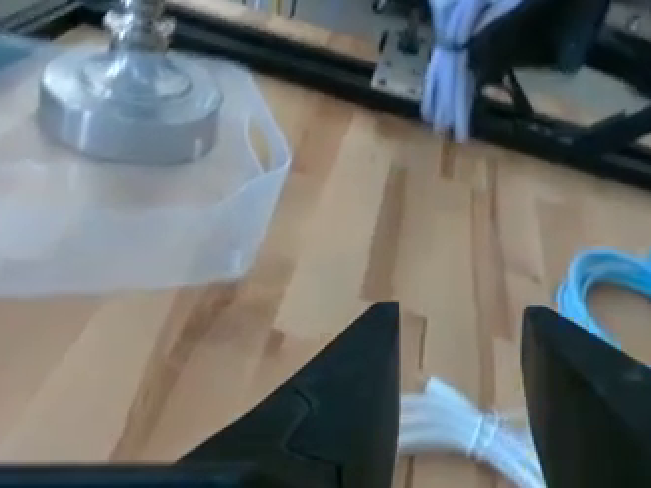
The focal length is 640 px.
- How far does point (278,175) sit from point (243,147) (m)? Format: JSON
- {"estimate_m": 0.14}
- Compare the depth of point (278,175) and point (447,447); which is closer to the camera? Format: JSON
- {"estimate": "point (447,447)"}
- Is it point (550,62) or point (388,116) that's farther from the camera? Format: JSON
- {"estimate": "point (388,116)"}
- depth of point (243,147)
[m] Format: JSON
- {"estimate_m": 0.49}
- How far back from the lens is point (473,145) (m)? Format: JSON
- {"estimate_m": 0.63}
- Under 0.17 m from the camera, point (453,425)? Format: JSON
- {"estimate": false}
